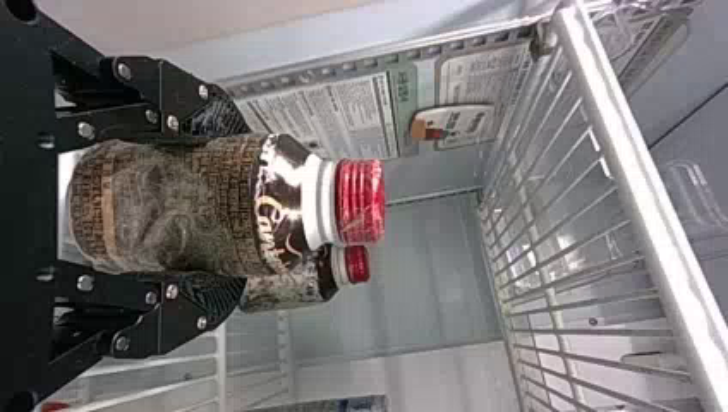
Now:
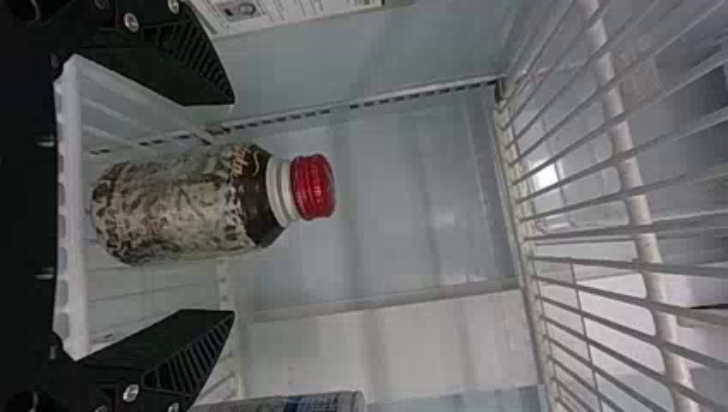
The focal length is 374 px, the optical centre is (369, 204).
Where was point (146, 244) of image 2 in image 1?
[258, 297]
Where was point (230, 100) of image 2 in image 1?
hidden
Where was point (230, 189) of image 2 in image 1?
[311, 265]
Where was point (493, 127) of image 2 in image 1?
[478, 220]
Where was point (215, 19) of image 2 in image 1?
hidden
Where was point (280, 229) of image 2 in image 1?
[336, 289]
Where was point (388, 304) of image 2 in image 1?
[405, 353]
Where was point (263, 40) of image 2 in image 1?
hidden
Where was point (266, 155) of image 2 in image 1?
[330, 244]
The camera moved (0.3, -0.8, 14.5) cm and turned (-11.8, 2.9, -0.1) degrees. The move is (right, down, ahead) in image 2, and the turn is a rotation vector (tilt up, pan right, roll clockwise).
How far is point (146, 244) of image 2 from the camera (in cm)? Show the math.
Match in image 1: (258, 297)
Lens distortion: small
With the camera's turn undone = (258, 297) rotated by (11.8, -2.9, 0.1) degrees = (241, 219)
Parallax in x = 241 − 146 = 95 px
Pixels from centre = 241 − 369 = -128 px
Depth = (focal length × move right − pixels from centre × move ahead) / parallax = (374 × 0.3 − (-128) × 14.5) / 95 = (112.2 − (-1856)) / 95 = 1968.2 / 95 = 20.7 cm
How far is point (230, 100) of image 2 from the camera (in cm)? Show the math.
Match in image 1: hidden, so can't triangulate
Depth ≈ 16.7 cm
